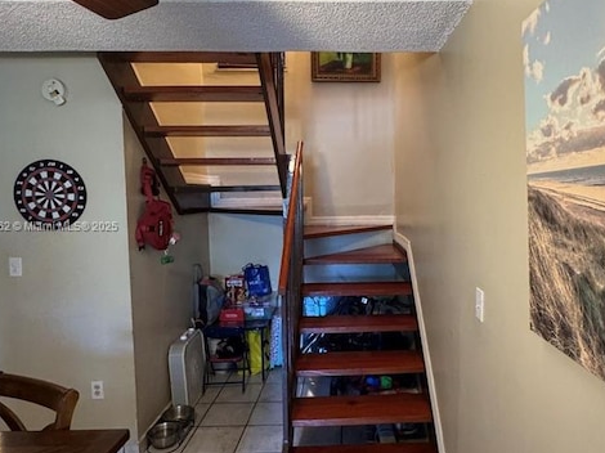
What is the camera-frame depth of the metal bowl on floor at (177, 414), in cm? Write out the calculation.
Opposite edges: (163, 413), (195, 419)
Real size across the line of sight ≈ 23.6 cm
Size in the image = sqrt((195 - 163)^2 + (419 - 413)^2) = 33 px
Focal length ≈ 420 px
Distance from the camera = focal length * real size / size in the image = 420 * 23.6 / 33 = 300.4 cm
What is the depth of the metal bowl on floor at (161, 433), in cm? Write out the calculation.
Opposite edges: (146, 435), (180, 435)
Real size across the line of sight ≈ 22.3 cm
Size in the image = 180 - 146 = 34 px
Distance from the camera = focal length * real size / size in the image = 420 * 22.3 / 34 = 275.5 cm
